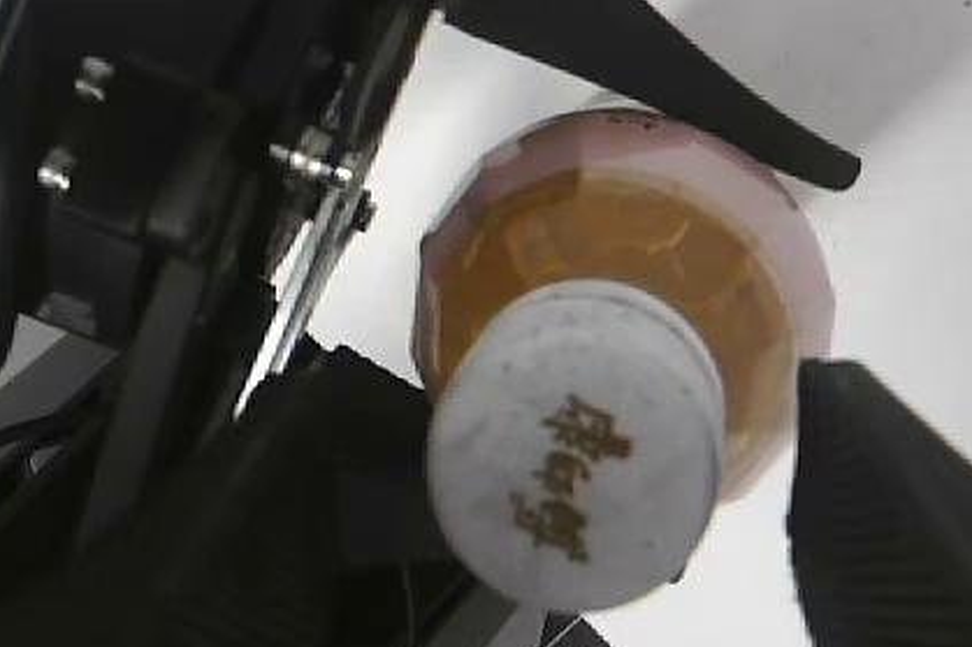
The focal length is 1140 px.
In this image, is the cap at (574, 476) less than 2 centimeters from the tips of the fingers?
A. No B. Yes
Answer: B
